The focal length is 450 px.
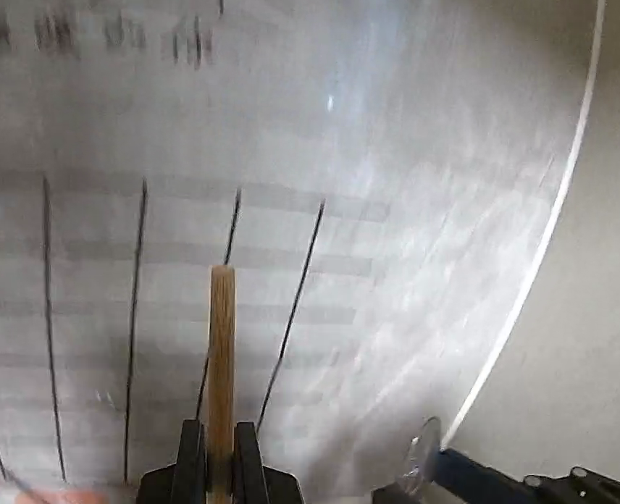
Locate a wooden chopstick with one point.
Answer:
(221, 347)

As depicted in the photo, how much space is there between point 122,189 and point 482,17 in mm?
199

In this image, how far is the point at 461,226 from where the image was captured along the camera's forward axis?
0.252 metres

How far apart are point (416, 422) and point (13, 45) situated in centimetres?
34.9

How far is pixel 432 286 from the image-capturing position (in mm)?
264

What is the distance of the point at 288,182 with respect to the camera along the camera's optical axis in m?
0.198

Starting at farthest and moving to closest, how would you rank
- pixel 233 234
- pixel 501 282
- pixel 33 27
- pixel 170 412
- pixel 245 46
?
pixel 501 282
pixel 170 412
pixel 233 234
pixel 245 46
pixel 33 27

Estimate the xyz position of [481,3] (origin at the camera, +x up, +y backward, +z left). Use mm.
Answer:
(132, -197, -96)

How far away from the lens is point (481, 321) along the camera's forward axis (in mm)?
300

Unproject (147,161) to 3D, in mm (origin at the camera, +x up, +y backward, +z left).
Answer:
(37, -168, 63)

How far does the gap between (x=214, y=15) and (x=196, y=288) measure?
0.121 metres

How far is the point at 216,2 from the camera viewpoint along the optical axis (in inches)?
5.99

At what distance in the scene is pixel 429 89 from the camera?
0.207 m

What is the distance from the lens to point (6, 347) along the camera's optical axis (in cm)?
17.1

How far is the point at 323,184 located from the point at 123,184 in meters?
0.089

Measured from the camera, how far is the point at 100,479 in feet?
0.753

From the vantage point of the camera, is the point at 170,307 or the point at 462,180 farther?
the point at 462,180

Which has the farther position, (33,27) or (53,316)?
(53,316)
